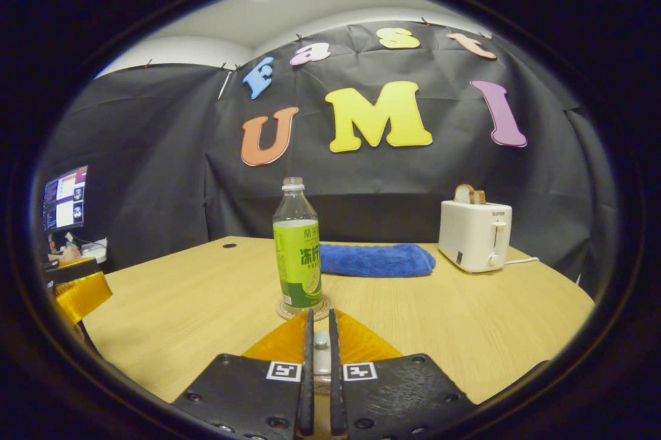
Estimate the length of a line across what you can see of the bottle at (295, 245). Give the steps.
Real size ≈ 5.7 cm
Endpoints: (275, 246), (319, 244)
Size in pixels = √((319 - 275)² + (246 - 244)²) = 44 px
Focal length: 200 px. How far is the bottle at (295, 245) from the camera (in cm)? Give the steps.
Distance from the camera = focal length × real size / size in pixels = 200 × 5.7 / 44 = 25.9 cm
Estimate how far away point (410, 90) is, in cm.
49.1
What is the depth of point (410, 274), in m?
0.379
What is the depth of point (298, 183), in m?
0.252
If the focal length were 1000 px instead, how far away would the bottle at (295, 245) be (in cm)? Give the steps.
Distance from the camera = focal length × real size / size in pixels = 1000 × 5.7 / 44 = 129.5 cm
